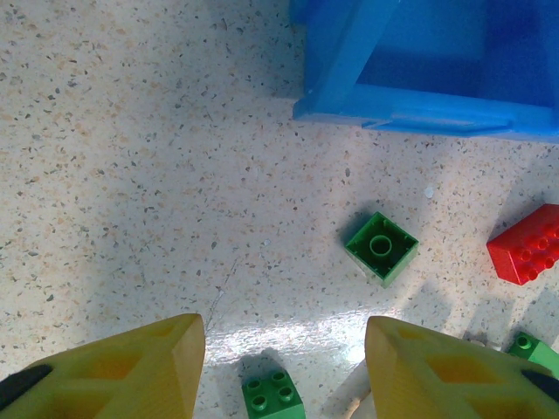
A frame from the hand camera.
Prompt: To bring the edge green lego near (534,349) into the middle of the view after focusing on the single-stud green lego near (381,248), should I tell the operator to pan right or left?
Response: right

Prompt: If the single-stud green lego near (381,248) were in the middle of the frame, which direction, left or right, would the camera turn to put the edge green lego near (534,349) there instead?
Response: right

